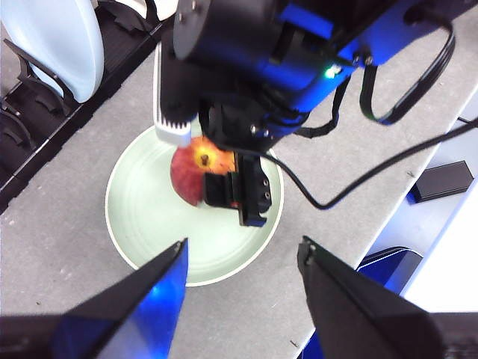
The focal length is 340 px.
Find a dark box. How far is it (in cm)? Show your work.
Location: (442, 182)
Opposite edges: (434, 166), (442, 197)
Apparent size = sqrt((442 - 434)^2 + (197 - 166)^2) = 32 px
Actual size: about 9.9 cm
Depth = focal length * actual size / apparent size = 340 * 9.9 / 32 = 105.2 cm
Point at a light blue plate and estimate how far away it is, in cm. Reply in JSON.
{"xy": [63, 41], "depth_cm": 42.1}
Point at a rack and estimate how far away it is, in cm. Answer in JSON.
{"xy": [44, 127], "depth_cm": 43.9}
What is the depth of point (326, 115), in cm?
41.2
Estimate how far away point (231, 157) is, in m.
0.292
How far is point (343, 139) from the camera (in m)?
0.400
